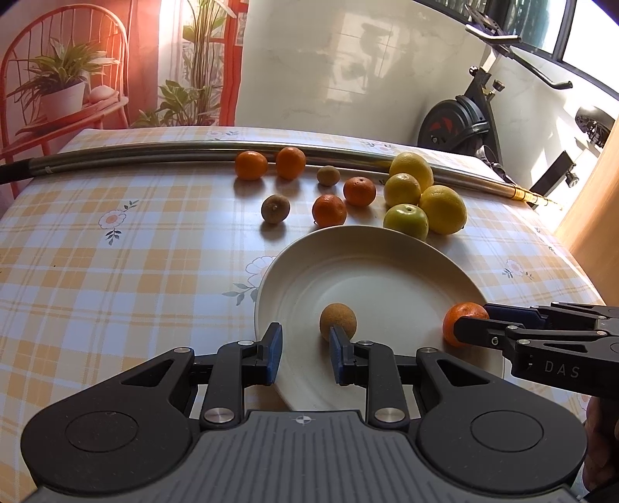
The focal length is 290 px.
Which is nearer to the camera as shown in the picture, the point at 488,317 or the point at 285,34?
the point at 488,317

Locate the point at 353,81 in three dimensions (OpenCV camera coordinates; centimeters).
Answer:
(24.9, -92.0, 125.4)

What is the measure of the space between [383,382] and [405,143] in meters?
1.746

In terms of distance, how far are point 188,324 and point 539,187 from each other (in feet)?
3.558

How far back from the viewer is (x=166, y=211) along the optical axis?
0.271 metres

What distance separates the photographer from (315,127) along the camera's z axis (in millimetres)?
1425

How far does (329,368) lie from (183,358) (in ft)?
0.385

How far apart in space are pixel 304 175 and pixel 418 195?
0.479 feet

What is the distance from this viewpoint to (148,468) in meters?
0.039

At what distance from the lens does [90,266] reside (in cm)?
20.6

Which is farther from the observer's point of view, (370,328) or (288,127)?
(288,127)

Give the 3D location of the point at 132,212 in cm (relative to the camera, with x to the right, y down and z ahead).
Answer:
(-18.0, -5.2, 26.2)

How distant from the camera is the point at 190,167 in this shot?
33.7 cm

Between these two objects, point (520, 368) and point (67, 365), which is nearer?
point (520, 368)

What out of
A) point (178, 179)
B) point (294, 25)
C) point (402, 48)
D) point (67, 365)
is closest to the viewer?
point (67, 365)

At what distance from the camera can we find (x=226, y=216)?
279 millimetres

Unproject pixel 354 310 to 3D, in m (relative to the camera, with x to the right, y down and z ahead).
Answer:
(0.039, 0.038, 0.222)

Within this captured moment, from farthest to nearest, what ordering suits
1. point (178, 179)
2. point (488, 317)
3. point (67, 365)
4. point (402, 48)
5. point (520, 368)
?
point (402, 48) > point (178, 179) > point (488, 317) > point (67, 365) > point (520, 368)

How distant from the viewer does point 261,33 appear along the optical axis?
1.001m

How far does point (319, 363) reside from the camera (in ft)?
0.603

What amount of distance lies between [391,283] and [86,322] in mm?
256

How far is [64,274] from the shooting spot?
0.193m

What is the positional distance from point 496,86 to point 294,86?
3.093 ft
